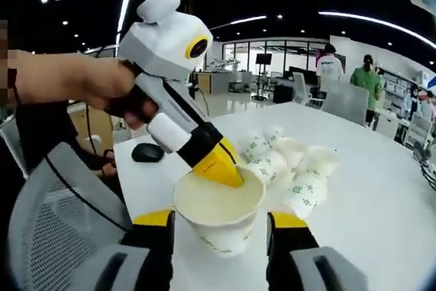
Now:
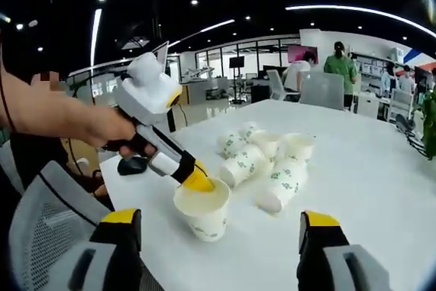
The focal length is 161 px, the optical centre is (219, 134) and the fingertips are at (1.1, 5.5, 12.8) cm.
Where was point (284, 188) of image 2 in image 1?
[304, 205]
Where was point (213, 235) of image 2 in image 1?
[226, 251]
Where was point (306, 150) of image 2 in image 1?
[328, 166]
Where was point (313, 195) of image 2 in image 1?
[328, 213]
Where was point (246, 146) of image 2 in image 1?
[269, 151]
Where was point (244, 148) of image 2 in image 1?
[268, 154]
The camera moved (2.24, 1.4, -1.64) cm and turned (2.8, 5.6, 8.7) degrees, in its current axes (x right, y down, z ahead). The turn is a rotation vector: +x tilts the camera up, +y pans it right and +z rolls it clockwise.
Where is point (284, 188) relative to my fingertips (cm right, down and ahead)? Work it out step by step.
In image 1: (304, 205)
Lens distortion: too large to triangulate
Estimated depth ≈ 23.3 cm
Right of the camera ≈ 10.5 cm
Down from the camera ≈ 8.7 cm
Offset = (right, down, depth) − fingertips = (10.5, 8.7, 23.3) − (1.1, 5.5, 12.8) = (9.4, 3.2, 10.5) cm
Between the fingers? no
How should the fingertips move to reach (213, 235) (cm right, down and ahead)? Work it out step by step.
In image 1: (226, 251)
Lens distortion: too large to triangulate
Estimated depth ≈ 19.6 cm
Right of the camera ≈ -0.8 cm
Down from the camera ≈ 14.3 cm
Offset = (right, down, depth) − fingertips = (-0.8, 14.3, 19.6) − (1.1, 5.5, 12.8) = (-1.9, 8.8, 6.8) cm
Between the fingers? no
